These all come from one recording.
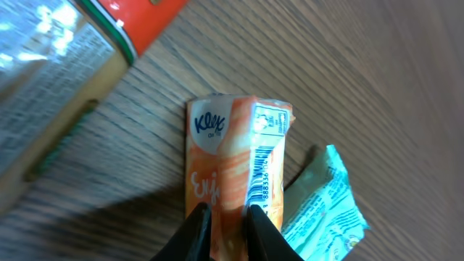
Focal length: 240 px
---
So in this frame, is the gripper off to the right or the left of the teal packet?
left
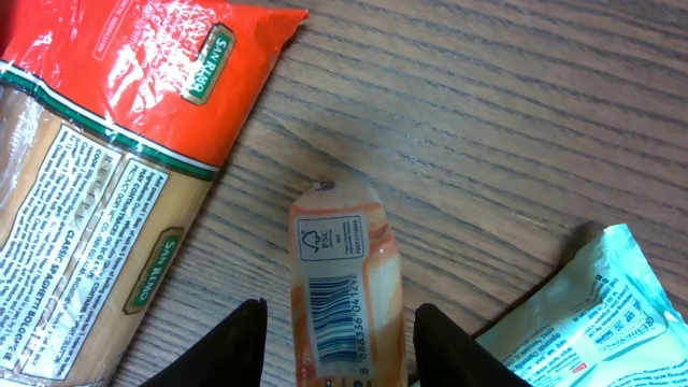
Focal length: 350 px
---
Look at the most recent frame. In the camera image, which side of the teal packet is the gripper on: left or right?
left
